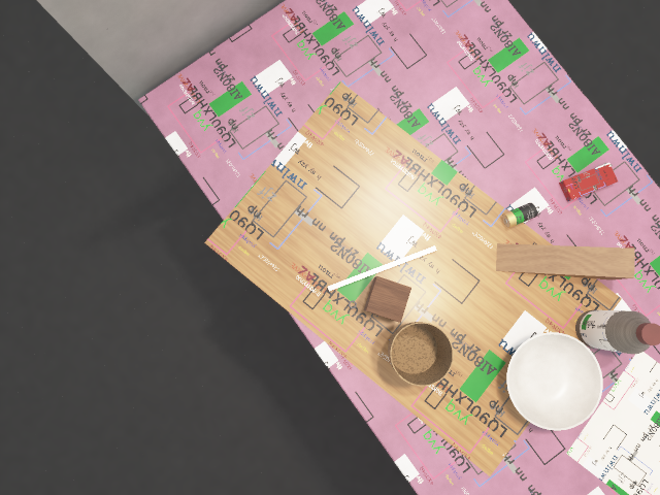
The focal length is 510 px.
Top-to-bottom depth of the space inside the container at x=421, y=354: 7.9 cm
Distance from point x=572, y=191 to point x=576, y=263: 12.5 cm
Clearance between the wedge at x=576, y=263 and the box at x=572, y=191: 8.1 cm
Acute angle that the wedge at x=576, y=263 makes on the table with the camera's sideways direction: 5 deg
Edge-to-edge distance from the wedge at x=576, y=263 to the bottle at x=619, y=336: 5.2 cm
